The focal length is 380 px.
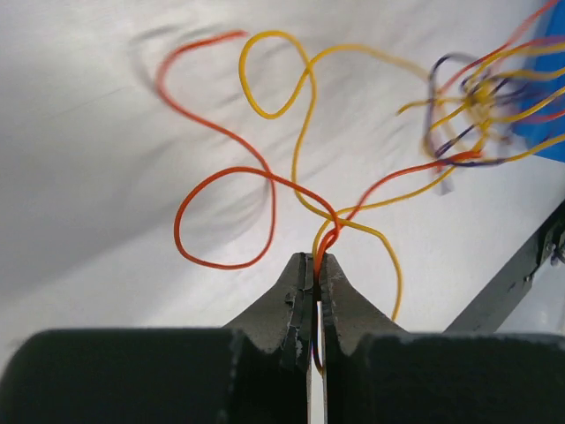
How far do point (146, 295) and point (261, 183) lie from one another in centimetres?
6.9

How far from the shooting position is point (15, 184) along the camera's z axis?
0.420 ft

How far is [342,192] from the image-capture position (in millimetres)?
214

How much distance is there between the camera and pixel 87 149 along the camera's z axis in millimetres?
136

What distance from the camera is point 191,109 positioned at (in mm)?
150

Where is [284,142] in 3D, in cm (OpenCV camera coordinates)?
(0.1, -3.2, 17.9)

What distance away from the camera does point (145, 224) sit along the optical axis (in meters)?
0.157

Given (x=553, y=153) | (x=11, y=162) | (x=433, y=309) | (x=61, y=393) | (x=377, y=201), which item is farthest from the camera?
(x=433, y=309)

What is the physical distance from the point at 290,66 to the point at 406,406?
0.158 meters

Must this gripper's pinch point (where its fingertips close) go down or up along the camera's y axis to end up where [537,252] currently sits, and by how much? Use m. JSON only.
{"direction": "down", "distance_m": 0.035}

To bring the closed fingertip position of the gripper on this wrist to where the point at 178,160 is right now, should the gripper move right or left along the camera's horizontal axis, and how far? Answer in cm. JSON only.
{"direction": "left", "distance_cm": 5.4}

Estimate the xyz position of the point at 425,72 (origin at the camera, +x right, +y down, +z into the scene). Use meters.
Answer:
(0.084, -0.082, 0.217)

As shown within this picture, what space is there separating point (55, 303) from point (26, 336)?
0.015 metres

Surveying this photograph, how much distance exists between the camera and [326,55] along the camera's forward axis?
0.174m

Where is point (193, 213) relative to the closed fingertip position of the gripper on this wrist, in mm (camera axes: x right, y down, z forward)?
(-51, -19, 19)

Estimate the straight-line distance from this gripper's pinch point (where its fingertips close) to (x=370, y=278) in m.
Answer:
0.127

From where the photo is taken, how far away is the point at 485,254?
1.224 ft

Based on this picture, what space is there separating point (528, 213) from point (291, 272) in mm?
400

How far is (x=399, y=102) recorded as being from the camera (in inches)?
8.43

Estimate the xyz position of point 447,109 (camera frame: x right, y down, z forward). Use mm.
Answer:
(109, -67, 243)

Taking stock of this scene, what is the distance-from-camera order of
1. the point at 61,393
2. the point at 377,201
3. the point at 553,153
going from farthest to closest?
the point at 553,153
the point at 377,201
the point at 61,393

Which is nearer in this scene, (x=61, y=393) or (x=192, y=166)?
(x=61, y=393)

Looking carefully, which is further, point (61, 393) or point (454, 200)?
point (454, 200)

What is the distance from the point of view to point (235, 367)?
0.108 ft

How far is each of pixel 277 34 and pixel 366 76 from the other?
2.25 inches

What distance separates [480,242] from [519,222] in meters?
0.086
